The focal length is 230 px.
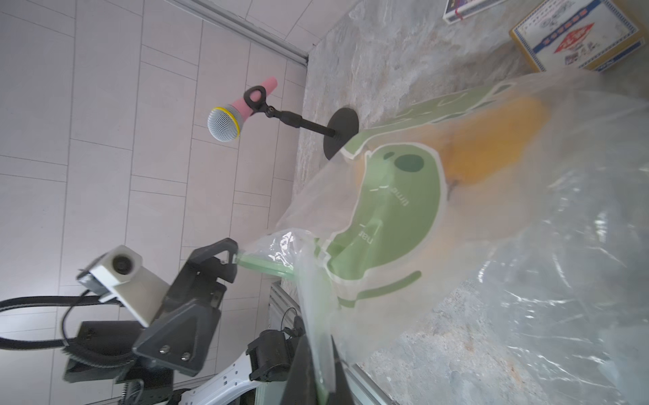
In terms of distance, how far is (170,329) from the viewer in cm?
20.0

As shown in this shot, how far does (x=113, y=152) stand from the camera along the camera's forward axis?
1.918 feet

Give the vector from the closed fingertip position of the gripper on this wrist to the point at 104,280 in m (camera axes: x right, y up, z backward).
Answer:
(-0.202, -0.008, -0.122)

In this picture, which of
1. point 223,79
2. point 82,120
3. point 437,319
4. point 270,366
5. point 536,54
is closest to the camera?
point 536,54

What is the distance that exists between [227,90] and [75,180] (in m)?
0.443

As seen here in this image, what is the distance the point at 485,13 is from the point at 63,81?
0.841 meters

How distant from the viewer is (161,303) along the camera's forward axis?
0.249 meters

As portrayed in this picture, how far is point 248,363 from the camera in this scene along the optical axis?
47.2 centimetres

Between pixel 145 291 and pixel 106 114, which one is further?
pixel 106 114

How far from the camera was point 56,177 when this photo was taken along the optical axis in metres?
0.541

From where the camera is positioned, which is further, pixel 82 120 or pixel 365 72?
pixel 82 120

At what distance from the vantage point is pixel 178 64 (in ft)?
2.066

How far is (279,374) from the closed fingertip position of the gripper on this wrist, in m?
0.449

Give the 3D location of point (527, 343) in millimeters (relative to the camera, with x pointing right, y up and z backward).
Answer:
(218, -124, -232)

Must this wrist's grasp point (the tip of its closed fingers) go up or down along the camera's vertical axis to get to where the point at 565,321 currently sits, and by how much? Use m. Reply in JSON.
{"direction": "down", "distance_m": 0.043}

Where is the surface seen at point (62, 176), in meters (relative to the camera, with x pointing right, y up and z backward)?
(-0.609, 0.087, -0.545)

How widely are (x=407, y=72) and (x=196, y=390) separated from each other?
2.349 feet

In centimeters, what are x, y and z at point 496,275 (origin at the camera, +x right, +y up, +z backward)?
(20.7, -6.6, -25.8)

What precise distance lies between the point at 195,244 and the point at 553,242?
77.2 centimetres

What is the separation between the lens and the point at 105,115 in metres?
0.570

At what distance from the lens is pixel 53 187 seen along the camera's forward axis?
541 mm

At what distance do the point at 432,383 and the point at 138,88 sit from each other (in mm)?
864

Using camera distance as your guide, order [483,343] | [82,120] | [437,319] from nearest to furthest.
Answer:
[483,343], [437,319], [82,120]

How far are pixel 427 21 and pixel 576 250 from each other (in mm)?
357

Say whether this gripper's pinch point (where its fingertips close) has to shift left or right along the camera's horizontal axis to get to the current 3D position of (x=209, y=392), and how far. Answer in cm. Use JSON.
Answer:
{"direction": "left", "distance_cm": 21.9}

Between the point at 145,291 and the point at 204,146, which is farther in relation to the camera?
the point at 204,146

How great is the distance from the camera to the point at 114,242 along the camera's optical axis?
1.983 ft
